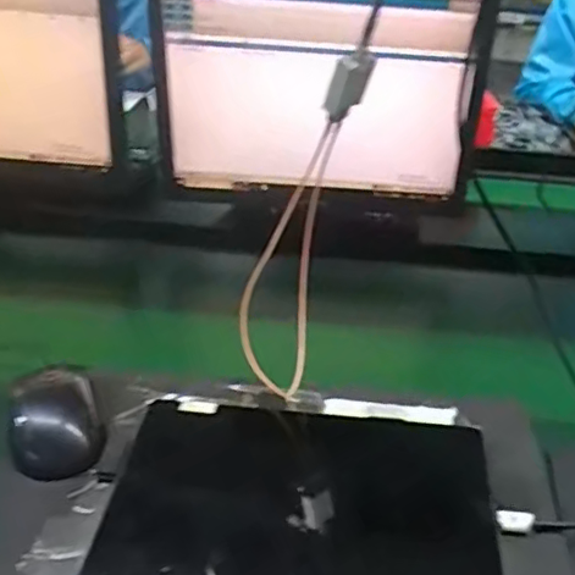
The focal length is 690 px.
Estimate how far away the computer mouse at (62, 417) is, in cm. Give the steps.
Endpoints: (56, 366), (56, 481)
Real size ~ 8.4 cm
Size in the image = 481 - 366 = 115 px
Distance = focal length * real size / size in the image = 690 * 8.4 / 115 = 50.4 cm
